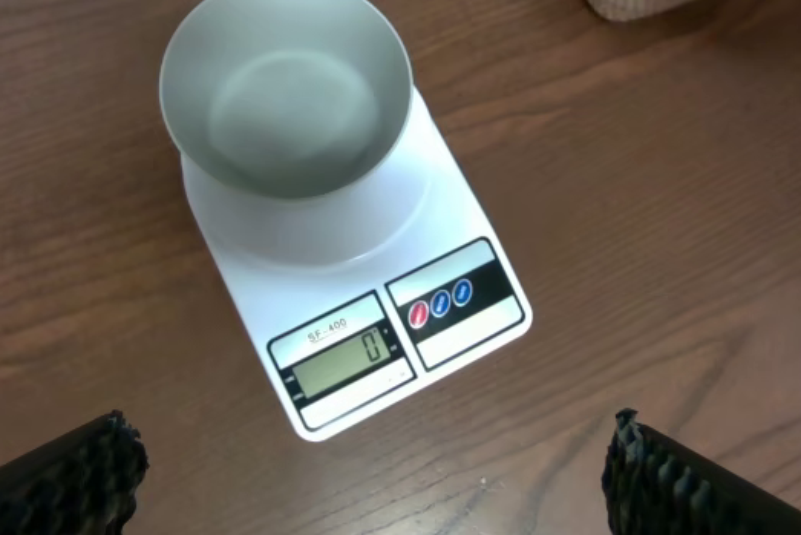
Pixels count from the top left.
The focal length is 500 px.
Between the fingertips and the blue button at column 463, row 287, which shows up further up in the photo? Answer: the blue button at column 463, row 287
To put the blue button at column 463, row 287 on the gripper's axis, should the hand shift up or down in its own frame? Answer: down
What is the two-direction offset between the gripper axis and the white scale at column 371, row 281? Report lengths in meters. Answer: left 0.003 m / down 0.055 m
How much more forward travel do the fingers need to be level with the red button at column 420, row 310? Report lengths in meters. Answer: about 0.176 m
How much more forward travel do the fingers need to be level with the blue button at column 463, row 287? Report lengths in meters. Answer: about 0.186 m
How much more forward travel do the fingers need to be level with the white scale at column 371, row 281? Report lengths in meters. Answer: about 0.181 m
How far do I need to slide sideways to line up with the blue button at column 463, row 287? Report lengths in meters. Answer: right 0.050 m
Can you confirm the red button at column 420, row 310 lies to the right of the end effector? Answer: yes
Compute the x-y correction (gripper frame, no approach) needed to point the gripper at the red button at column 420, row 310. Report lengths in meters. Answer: right 0.025 m / down 0.071 m
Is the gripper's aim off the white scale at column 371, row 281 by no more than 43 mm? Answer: no
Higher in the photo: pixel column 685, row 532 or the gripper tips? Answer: the gripper tips
